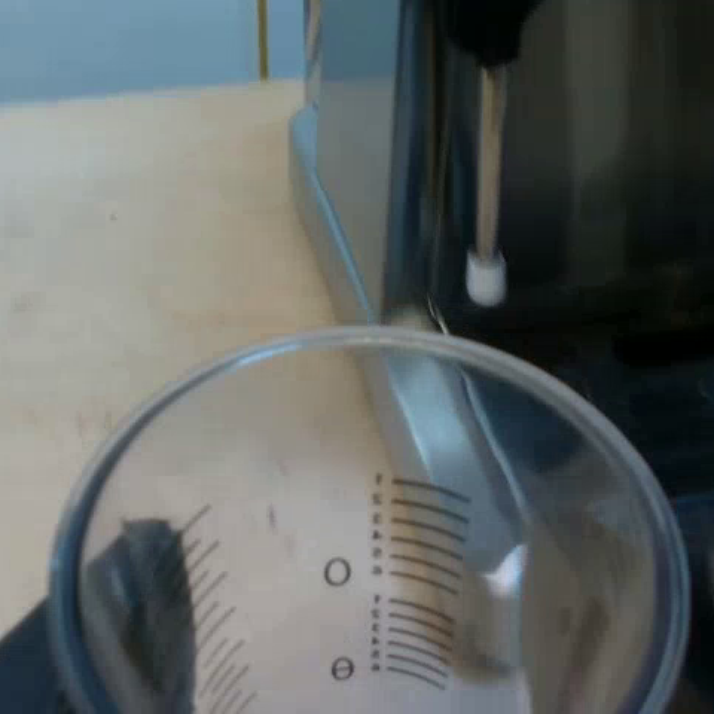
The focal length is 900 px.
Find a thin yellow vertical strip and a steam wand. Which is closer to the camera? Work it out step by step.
Thin yellow vertical strip: at (262, 39), depth ≈ 99.9 cm
Steam wand: at (488, 180), depth ≈ 28.7 cm
Comparison: 28.7 < 99.9
Closer to the camera: steam wand
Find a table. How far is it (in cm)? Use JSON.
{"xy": [67, 268], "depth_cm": 45.3}
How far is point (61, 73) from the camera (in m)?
0.962
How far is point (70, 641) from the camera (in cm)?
8.4
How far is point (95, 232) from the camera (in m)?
0.475
